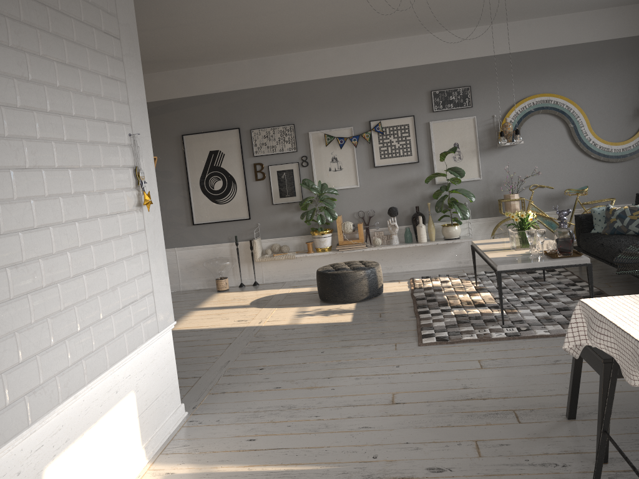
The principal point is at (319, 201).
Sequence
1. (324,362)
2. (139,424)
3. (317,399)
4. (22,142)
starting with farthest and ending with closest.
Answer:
(324,362) > (317,399) > (139,424) > (22,142)

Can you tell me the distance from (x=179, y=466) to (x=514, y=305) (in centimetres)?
330

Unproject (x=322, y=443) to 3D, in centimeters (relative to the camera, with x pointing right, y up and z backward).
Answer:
(2, -127, -289)

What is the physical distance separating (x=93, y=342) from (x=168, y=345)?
0.86 m

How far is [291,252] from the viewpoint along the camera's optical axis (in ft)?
24.1

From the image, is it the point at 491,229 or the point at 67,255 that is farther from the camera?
the point at 491,229

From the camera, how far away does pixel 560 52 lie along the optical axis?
681cm

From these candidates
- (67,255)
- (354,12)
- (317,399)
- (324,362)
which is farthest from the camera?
(354,12)

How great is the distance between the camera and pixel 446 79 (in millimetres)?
7003

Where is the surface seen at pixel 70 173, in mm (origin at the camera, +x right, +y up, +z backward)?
(-1116, 126, -2478)

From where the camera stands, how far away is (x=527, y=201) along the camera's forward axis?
698 cm

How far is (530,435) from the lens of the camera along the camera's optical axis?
2.73 m

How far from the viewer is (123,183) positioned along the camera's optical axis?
9.66 ft

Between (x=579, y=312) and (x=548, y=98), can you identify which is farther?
(x=548, y=98)

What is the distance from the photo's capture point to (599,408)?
2.45 meters

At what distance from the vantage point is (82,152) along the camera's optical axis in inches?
102

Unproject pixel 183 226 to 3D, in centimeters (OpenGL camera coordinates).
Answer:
(-187, -34, -759)

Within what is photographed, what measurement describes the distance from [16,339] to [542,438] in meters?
2.39

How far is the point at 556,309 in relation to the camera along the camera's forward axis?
187 inches

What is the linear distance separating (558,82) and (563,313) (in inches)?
134

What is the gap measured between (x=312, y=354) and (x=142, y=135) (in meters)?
2.16

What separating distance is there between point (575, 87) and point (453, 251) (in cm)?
252

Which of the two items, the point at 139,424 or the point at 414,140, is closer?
the point at 139,424
